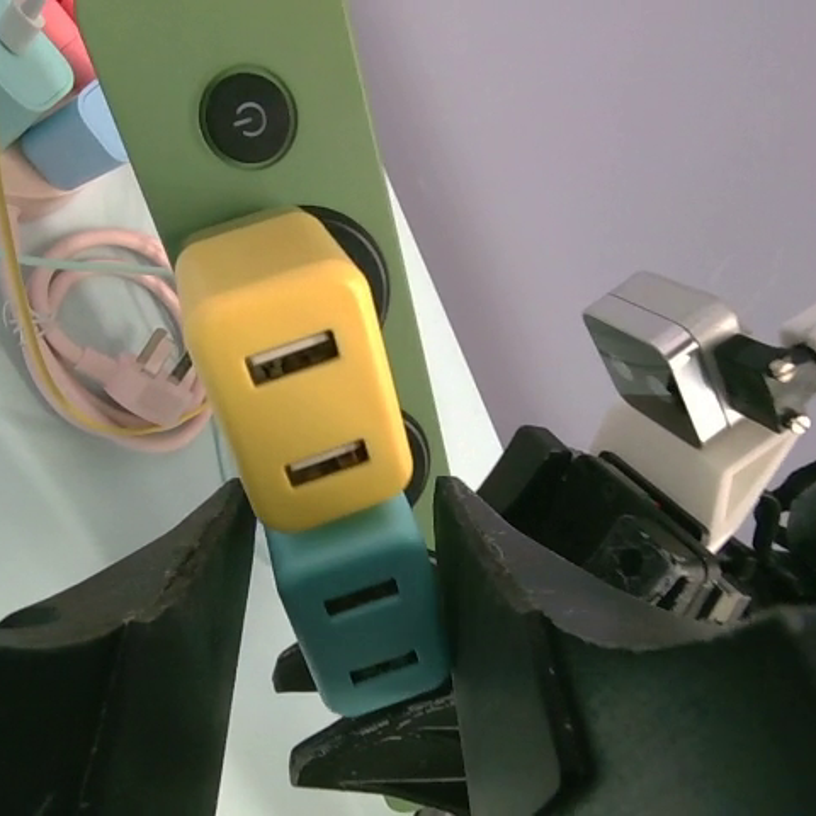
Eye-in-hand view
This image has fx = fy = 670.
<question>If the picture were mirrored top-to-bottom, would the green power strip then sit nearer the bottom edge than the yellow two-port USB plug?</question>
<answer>Yes.</answer>
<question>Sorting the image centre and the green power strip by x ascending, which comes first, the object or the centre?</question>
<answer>The object.</answer>
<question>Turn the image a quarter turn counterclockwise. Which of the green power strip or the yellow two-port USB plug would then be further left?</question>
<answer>The green power strip.</answer>
